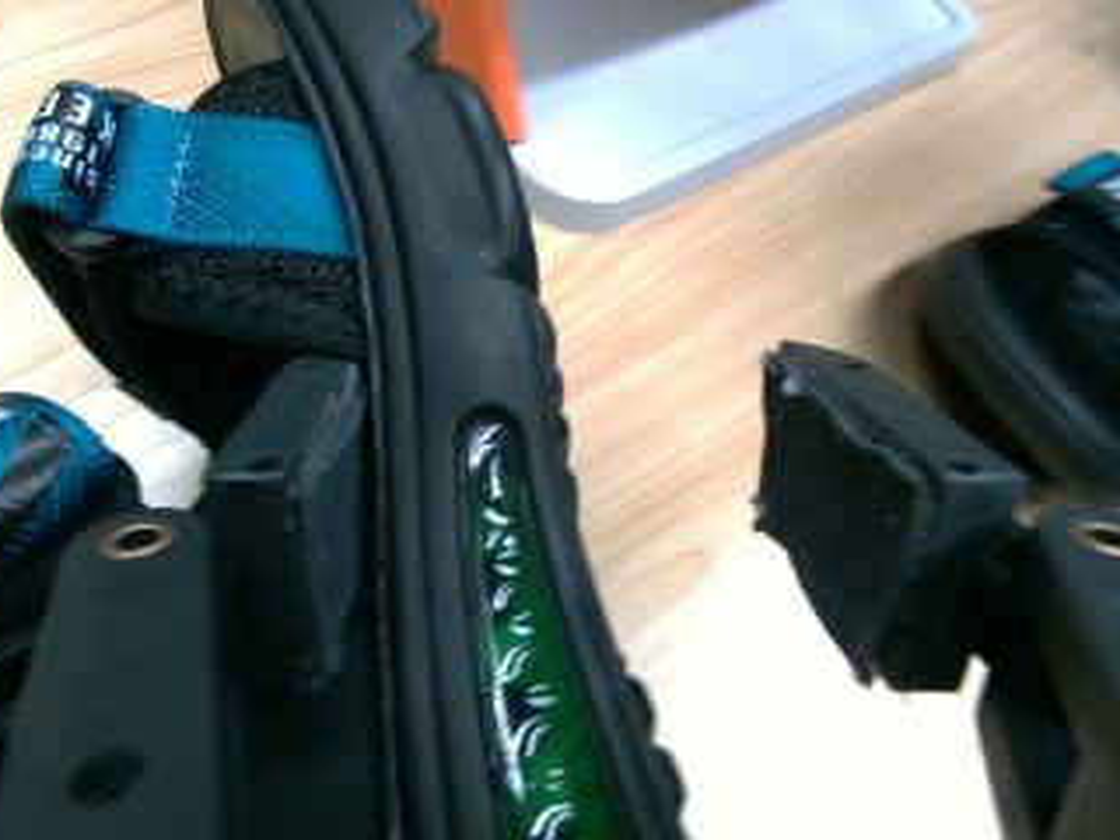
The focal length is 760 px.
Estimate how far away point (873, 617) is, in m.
0.080
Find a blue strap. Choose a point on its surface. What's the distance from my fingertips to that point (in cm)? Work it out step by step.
Where the fingertips would meet: pixel (555, 387), depth ≈ 10.8 cm
Blue strap: pixel (141, 169), depth ≈ 11.1 cm
Forward = object depth - fingertip depth = 11.1 - 10.8 = 0.3 cm
Right of the fingertips ≈ -6.1 cm
Down from the fingertips ≈ -3.2 cm
Total distance = √(forward² + right² + down²) = √(0.3² + (-6.1)² + (-3.2)²) = 6.9 cm
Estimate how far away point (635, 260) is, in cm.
21.7
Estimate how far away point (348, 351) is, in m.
0.097
